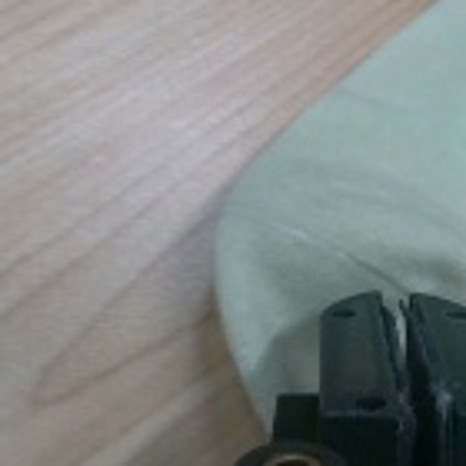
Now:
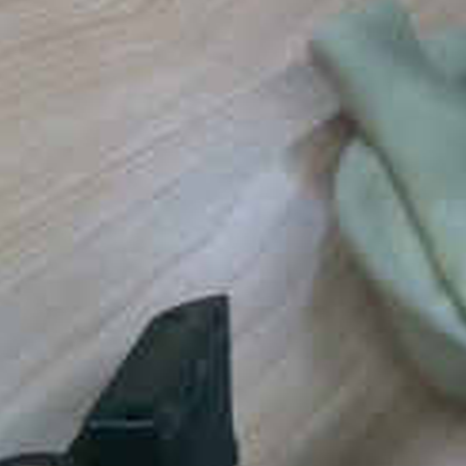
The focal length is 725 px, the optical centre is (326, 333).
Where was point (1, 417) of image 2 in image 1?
out of view
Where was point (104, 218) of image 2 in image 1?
out of view
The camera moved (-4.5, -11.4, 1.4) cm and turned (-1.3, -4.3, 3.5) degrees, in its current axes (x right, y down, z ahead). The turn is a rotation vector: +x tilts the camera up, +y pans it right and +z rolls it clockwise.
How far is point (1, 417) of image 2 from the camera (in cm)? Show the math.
Match in image 1: out of view, so can't triangulate
Depth ≈ 12.1 cm
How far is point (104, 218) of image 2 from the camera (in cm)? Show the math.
Match in image 1: out of view, so can't triangulate
Depth ≈ 13.9 cm
